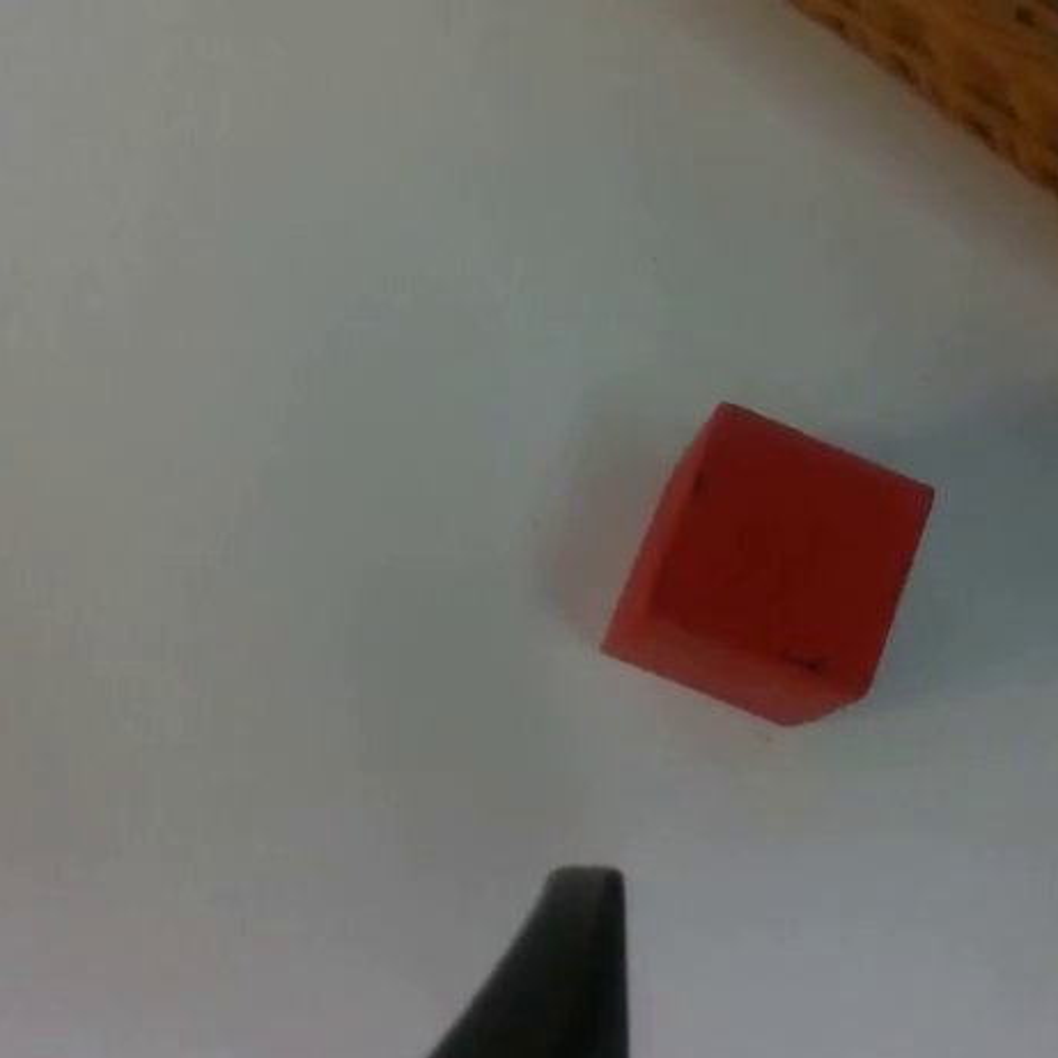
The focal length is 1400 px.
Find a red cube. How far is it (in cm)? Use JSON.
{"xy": [772, 563], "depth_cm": 28.1}
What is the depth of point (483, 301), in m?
0.335
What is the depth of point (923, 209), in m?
0.367
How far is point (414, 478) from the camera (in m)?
0.321
